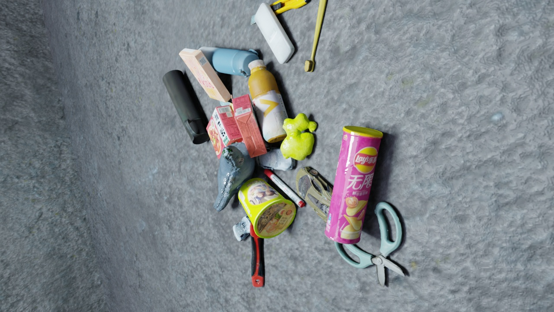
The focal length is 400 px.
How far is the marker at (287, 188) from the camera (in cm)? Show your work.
Edges: (264, 169), (304, 206)
Physical span parallel to the image plane ≈ 13.0 cm
Span in the image = √((304 − 264)² + (206 − 169)²) = 54 px
Depth = focal length × physical span / span in the image = 400 × 13.0 / 54 = 96.3 cm
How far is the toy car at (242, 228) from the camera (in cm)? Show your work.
Edges: (243, 217), (243, 240)
Physical span parallel to the image plane ≈ 6.5 cm
Span in the image = 240 − 217 = 23 px
Depth = focal length × physical span / span in the image = 400 × 6.5 / 23 = 113.0 cm
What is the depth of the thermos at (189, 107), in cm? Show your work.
Edges: (171, 70), (205, 142)
Physical span parallel to the image plane ≈ 24.0 cm
Span in the image = √((205 − 171)² + (142 − 70)²) = 80 px
Depth = focal length × physical span / span in the image = 400 × 24.0 / 80 = 120.0 cm
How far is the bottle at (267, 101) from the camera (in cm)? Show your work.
Edges: (254, 60), (279, 141)
Physical span parallel to the image plane ≈ 19.4 cm
Span in the image = √((279 − 254)² + (141 − 60)²) = 85 px
Depth = focal length × physical span / span in the image = 400 × 19.4 / 85 = 91.3 cm
